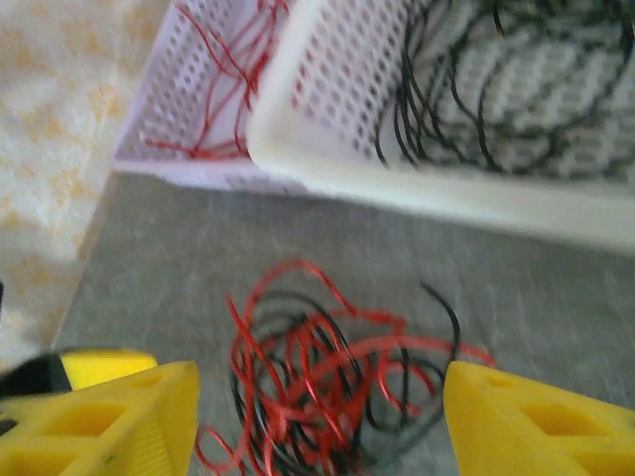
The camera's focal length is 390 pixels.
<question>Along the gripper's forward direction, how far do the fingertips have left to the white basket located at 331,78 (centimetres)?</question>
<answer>The white basket located at 331,78: 20.7 centimetres.</answer>
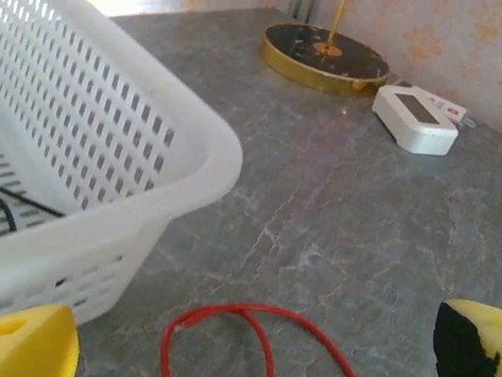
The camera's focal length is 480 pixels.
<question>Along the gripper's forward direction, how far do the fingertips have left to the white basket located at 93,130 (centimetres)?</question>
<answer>The white basket located at 93,130: 16.3 centimetres.</answer>
